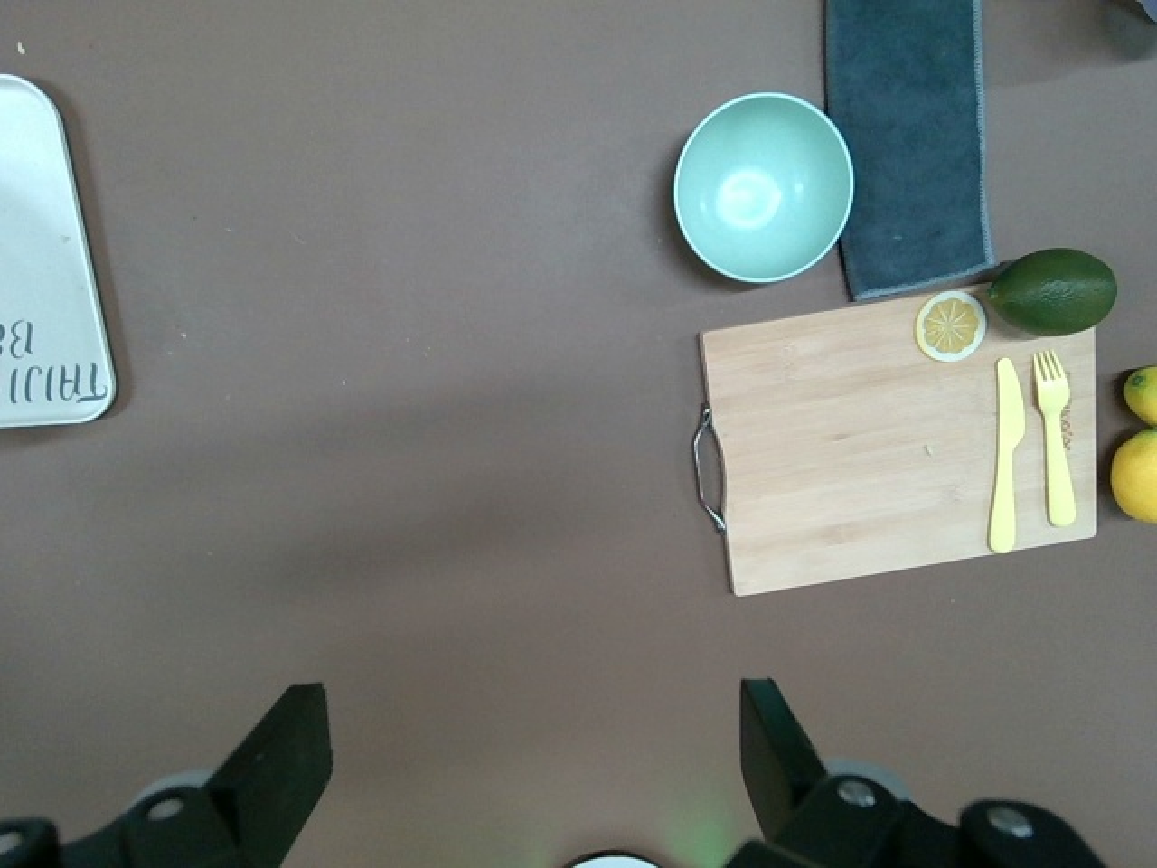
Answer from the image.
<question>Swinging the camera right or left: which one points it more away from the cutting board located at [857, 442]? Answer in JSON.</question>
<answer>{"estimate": "left"}</answer>
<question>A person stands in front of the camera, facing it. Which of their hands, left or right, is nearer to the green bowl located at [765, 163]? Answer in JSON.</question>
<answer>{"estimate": "left"}</answer>
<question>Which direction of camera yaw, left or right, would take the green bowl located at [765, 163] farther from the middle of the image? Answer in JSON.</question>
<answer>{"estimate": "left"}</answer>
